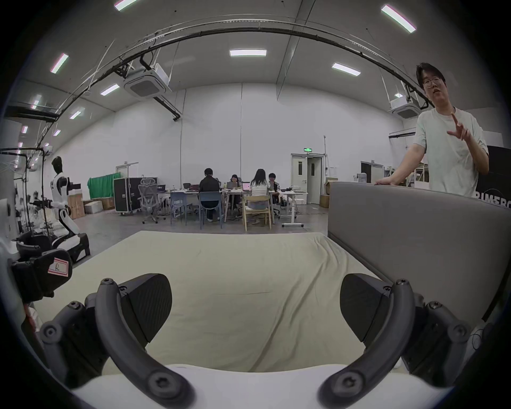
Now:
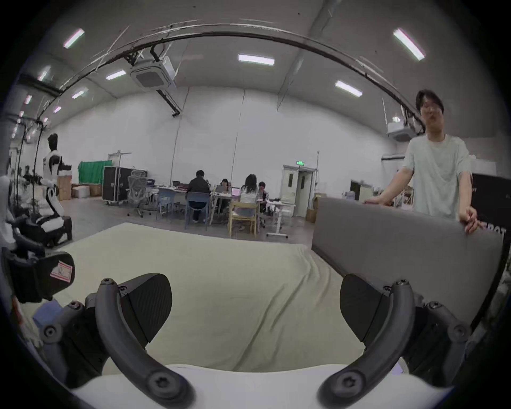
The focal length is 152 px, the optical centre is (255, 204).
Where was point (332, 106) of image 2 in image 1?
[332, 89]
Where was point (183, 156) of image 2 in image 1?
[190, 158]
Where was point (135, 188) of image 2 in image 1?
[146, 196]
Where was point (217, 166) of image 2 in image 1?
[226, 163]
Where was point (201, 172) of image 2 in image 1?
[209, 171]
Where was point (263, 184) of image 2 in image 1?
[273, 175]
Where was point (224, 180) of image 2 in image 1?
[234, 176]
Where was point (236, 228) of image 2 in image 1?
[251, 222]
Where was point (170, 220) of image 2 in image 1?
[185, 222]
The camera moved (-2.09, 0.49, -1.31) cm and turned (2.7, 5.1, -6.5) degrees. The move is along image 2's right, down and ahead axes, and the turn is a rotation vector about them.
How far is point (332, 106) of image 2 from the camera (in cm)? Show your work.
Same point in image 1: (332, 89)
Lens distortion: too large to triangulate
Depth by eye ≈ 587.1 cm
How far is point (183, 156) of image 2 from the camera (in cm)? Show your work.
Same point in image 1: (190, 158)
Lens distortion: too large to triangulate
Depth by eye ≈ 561.5 cm
